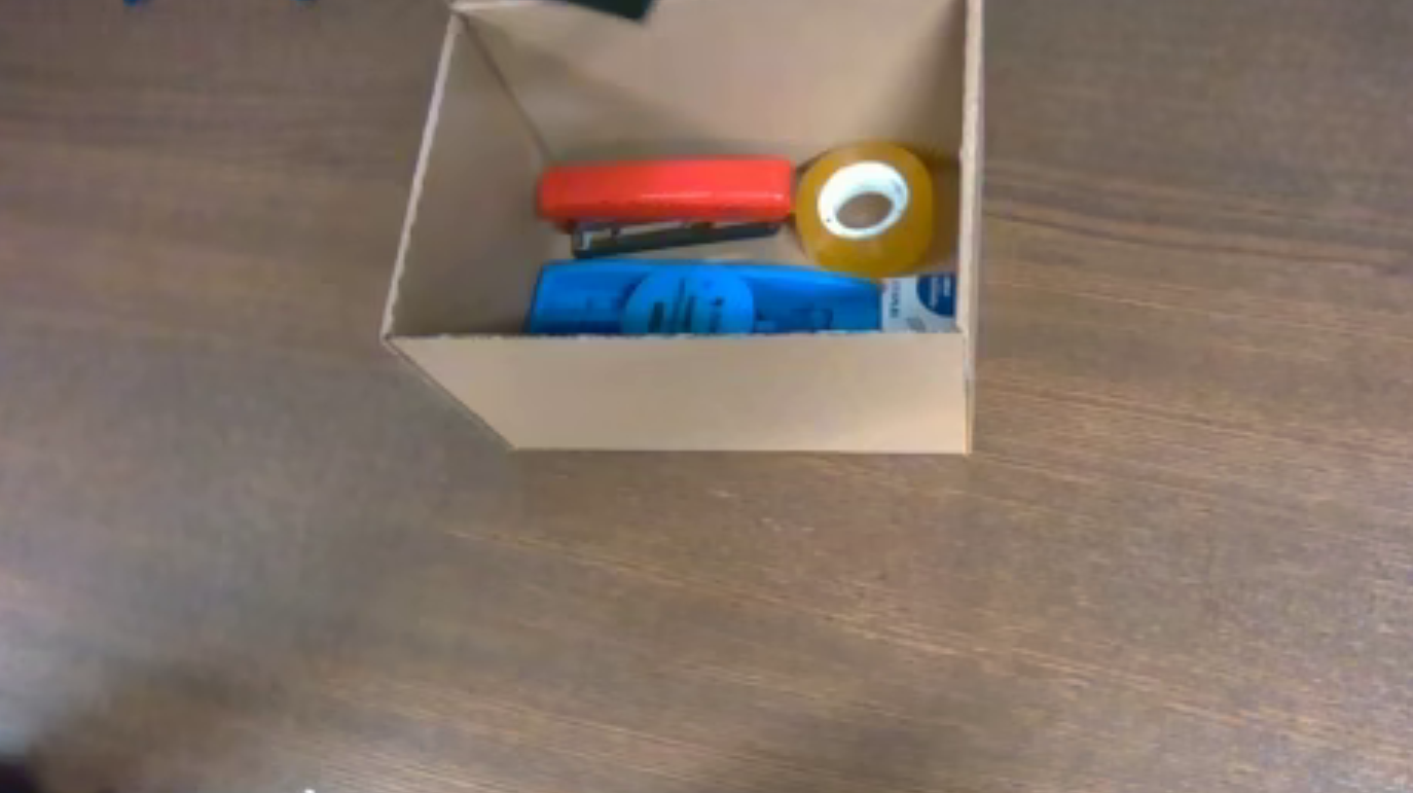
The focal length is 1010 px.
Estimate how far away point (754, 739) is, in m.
0.375
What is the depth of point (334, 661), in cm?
41.2
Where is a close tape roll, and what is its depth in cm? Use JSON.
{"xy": [865, 248], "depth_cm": 40.4}
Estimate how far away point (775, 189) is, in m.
0.402
